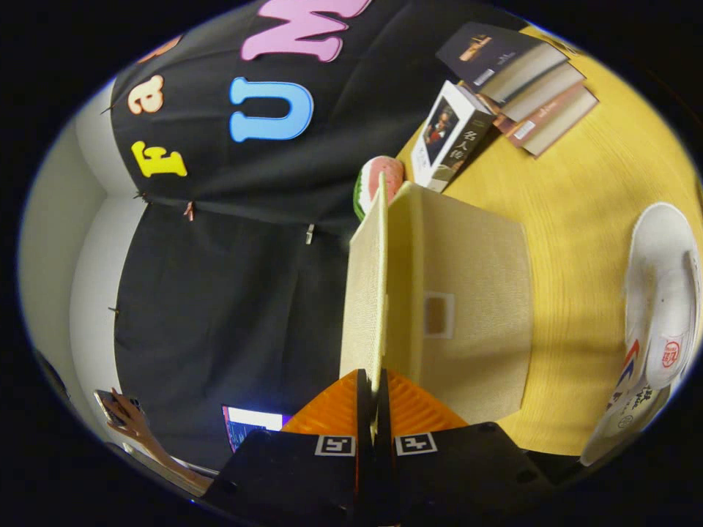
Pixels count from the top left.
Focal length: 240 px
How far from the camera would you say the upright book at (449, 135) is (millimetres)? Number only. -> 303
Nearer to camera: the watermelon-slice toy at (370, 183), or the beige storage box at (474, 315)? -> beige storage box
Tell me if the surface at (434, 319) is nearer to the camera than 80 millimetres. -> No
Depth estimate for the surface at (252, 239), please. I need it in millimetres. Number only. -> 1221
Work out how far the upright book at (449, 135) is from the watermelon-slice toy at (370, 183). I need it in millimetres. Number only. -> 301
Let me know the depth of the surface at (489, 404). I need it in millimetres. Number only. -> 162
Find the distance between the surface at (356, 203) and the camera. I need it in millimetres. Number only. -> 636
